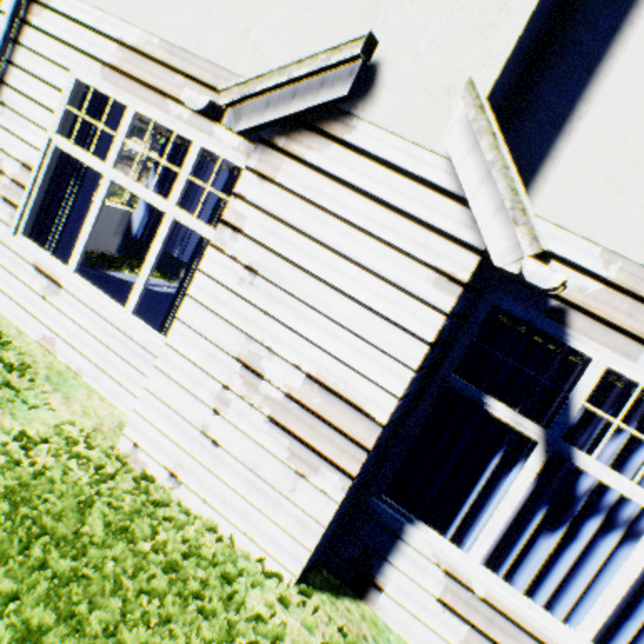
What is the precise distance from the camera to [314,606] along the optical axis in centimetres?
391

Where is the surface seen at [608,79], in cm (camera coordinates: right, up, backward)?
(207, 174, -378)

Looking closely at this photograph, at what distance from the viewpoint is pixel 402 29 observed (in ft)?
12.5

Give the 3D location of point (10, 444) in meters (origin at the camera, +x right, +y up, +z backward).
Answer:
(-2.44, -0.97, -4.34)

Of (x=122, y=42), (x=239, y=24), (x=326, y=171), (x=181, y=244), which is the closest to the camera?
(x=326, y=171)

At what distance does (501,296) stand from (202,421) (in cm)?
262

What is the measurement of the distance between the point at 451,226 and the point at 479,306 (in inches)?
31.4

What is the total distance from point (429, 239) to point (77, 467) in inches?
130

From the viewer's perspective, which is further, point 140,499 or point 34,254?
point 34,254

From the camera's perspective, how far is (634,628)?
388cm

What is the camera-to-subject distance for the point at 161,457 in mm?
4669

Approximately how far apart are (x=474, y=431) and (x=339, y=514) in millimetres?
1321

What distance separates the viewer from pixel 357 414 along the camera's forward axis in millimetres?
3913

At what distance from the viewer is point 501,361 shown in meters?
4.44

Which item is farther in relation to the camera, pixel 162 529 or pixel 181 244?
pixel 181 244

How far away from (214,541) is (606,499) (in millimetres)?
3094

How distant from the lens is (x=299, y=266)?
13.5ft

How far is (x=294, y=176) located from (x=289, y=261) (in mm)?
652

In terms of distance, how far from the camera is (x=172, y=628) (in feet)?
10.6

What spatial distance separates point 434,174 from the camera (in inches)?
146

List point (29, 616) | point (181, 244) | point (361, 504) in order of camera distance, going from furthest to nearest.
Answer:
point (181, 244) → point (361, 504) → point (29, 616)

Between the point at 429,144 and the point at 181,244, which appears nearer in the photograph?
the point at 429,144

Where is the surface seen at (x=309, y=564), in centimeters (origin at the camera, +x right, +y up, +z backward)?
(-9, -196, -427)
